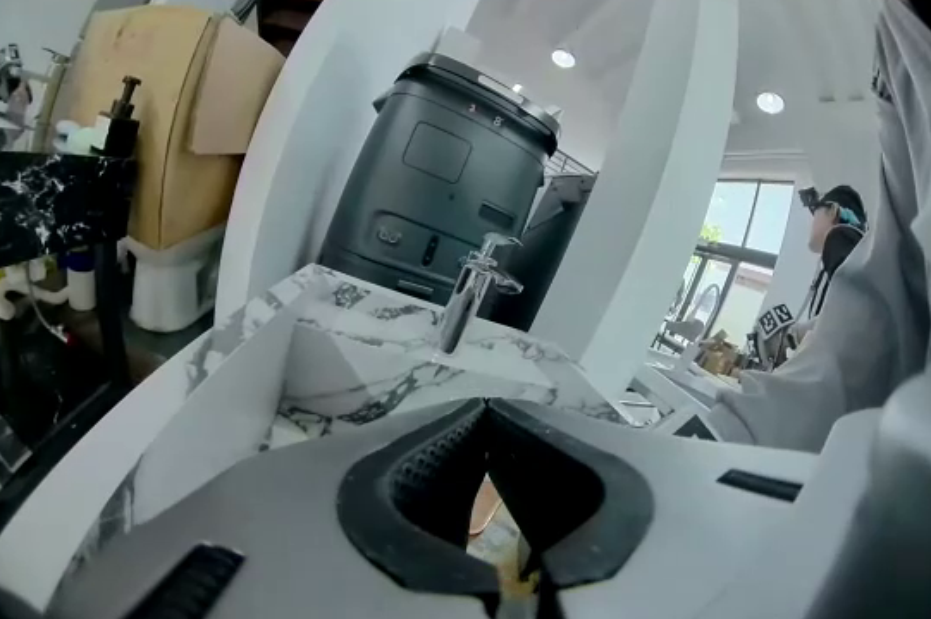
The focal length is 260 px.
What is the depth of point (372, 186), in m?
0.648
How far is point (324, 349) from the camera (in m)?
0.286
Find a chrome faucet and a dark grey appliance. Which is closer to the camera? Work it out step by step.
Chrome faucet: at (480, 289), depth ~ 35.2 cm
Dark grey appliance: at (441, 183), depth ~ 67.9 cm
Depths: 35.2 < 67.9
Closer to the camera: chrome faucet
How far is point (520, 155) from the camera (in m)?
0.743
